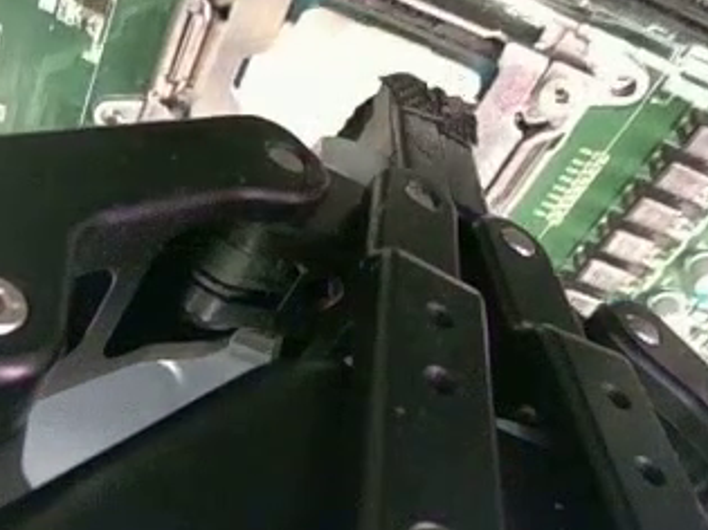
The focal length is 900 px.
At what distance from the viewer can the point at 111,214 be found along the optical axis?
8.6 centimetres

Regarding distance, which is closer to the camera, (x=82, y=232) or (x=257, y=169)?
(x=82, y=232)

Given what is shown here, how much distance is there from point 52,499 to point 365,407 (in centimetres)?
2.6

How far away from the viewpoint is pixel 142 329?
0.10 m

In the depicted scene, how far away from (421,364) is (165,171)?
0.04 metres

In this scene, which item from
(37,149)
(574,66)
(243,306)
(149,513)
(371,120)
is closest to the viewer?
(149,513)

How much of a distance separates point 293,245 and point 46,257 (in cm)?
3.7

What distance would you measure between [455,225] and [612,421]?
0.04 meters

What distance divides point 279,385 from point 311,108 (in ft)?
0.35

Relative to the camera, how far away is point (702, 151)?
0.602 ft

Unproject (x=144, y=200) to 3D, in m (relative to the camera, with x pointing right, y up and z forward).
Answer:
(-0.021, 0.007, 0.090)

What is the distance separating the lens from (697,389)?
0.366 feet

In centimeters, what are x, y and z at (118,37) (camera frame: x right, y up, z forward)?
(-4.9, 4.8, 18.2)

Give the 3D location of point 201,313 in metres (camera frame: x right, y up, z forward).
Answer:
(-0.018, -0.006, 0.107)

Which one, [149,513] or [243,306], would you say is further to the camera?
[243,306]

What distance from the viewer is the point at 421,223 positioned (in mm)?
114

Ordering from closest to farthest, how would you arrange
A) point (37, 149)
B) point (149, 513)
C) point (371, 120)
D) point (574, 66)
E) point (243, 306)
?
1. point (149, 513)
2. point (37, 149)
3. point (243, 306)
4. point (371, 120)
5. point (574, 66)

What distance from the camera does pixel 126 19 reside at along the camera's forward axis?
179 mm

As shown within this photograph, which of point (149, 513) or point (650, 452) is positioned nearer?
point (149, 513)

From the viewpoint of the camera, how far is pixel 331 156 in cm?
13.1

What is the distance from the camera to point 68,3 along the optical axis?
0.583 ft

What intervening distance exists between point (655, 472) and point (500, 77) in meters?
0.10

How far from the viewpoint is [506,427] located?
0.312ft
